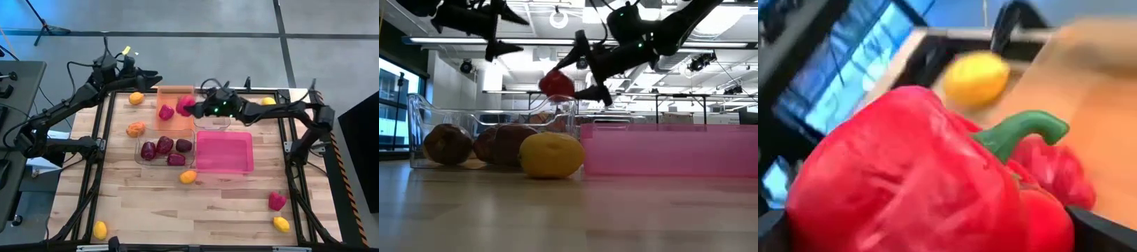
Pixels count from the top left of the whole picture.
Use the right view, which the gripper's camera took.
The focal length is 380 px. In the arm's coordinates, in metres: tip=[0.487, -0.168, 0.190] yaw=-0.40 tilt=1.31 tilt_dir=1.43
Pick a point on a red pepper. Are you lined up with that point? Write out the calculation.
Red pepper: at (924, 245)
Spot straight below the gripper: (934, 225)
Error right in the image ≈ 0.008 m, after correcting for the viewing angle (in raw pixels, the point is left of the landing spot)
Error up in the image ≈ -0.018 m
Image right, in the arm's axes = (cos(yaw), sin(yaw)) = (cos(-0.40), sin(-0.40)) = (0.921, -0.389)
Image up, in the arm's axes = (-sin(yaw), cos(yaw)) = (0.389, 0.921)
Move = error right × image right + error up × image up = 0.008 × (0.921, -0.389) + (-0.018) × (0.389, 0.921) = (0.000, -0.020) m
Goal = tip + move = (0.487, -0.168) + (0.000, -0.020) = (0.487, -0.188) m
Distance to move = √(0.000² + (-0.020)²) = 0.02000 m
Lined up (within 0.02 m)? 0.02000 ≥ 0.02, so no
